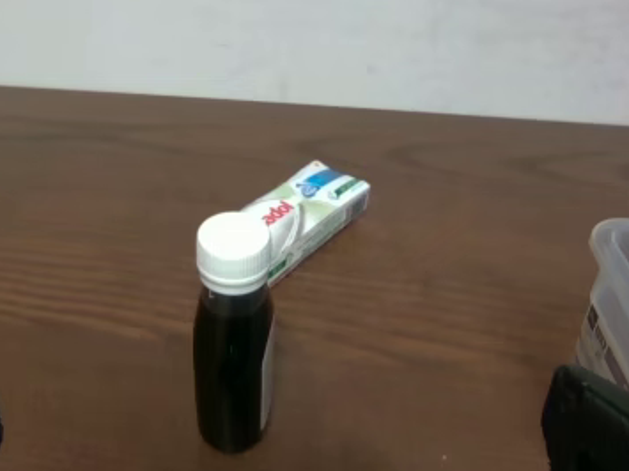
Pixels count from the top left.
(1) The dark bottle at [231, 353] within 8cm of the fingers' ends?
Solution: No.
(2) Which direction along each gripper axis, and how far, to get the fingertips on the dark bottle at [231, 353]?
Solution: Left by 1.0cm, down by 9.3cm, forward by 11.6cm.
